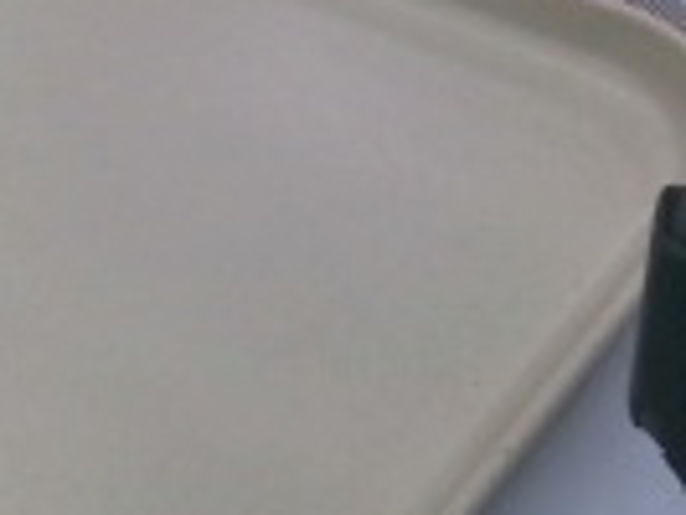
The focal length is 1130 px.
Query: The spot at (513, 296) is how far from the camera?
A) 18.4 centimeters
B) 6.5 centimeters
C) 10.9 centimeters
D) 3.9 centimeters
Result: A
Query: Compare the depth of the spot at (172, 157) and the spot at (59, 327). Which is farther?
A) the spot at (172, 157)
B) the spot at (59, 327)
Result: A
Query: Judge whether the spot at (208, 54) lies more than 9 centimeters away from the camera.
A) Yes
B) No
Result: A
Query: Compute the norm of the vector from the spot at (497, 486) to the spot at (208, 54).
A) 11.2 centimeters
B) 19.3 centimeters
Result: A
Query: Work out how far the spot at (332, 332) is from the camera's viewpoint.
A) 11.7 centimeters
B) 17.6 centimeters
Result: B
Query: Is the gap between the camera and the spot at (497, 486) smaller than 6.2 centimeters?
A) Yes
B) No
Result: B
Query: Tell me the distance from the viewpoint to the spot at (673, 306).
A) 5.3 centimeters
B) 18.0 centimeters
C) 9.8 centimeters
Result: C
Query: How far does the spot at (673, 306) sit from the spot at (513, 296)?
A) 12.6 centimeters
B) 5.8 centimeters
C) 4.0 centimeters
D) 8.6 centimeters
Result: D
